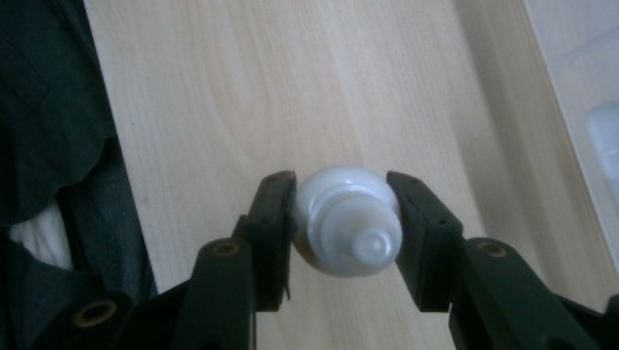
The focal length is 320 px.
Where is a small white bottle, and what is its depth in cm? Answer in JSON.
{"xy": [346, 207], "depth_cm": 7.8}
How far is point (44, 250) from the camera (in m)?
0.20
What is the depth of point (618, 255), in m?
0.15
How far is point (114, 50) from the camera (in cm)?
15.1
